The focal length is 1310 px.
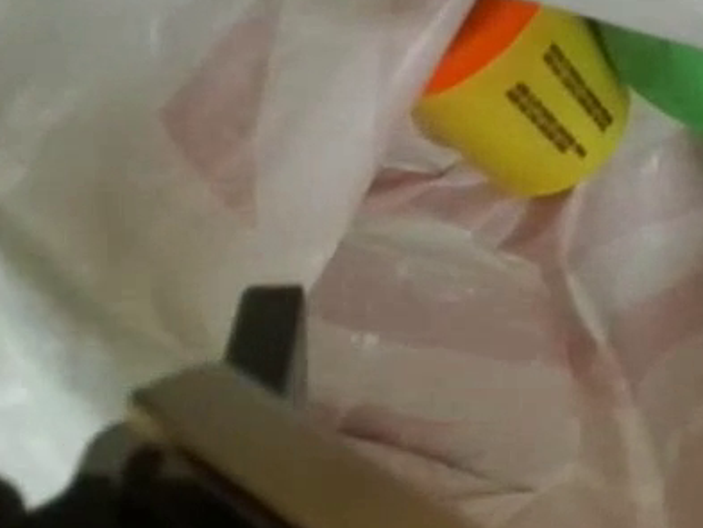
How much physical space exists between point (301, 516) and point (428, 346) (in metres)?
0.230

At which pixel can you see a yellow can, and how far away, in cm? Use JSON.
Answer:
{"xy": [539, 117], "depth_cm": 25.0}

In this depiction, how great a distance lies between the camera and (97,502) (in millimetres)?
116

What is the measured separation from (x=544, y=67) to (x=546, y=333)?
10.8 centimetres

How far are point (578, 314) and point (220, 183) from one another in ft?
0.488

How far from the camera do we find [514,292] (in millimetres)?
328

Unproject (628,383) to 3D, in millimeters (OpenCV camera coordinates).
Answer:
(72, 31, 339)

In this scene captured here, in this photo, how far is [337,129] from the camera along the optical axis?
21.1cm

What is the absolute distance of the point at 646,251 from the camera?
1.077ft

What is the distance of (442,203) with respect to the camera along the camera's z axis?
1.009 feet

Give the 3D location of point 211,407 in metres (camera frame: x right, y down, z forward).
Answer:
(-0.012, 0.012, 0.118)

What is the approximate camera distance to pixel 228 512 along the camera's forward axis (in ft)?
0.350

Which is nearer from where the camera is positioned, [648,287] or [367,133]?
[367,133]

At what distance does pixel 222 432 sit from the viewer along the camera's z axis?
0.373ft

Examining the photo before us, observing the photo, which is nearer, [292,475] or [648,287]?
[292,475]

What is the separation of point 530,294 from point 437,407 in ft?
0.120

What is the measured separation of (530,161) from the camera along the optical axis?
0.262 m
